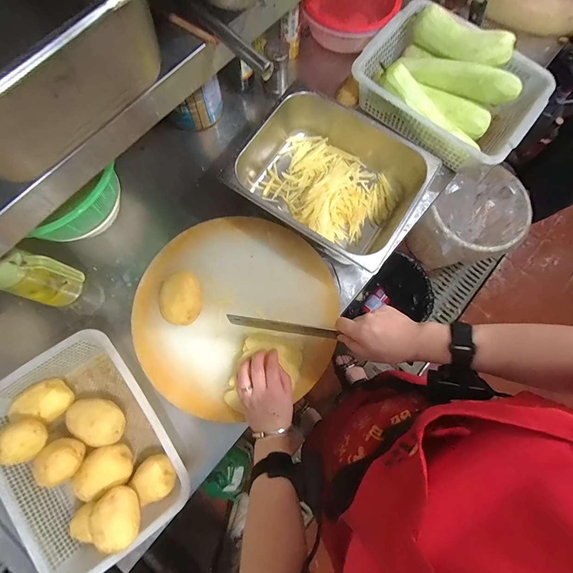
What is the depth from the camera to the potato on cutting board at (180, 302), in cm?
50.4
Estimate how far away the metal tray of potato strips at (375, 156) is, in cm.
58.8
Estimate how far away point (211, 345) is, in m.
0.504
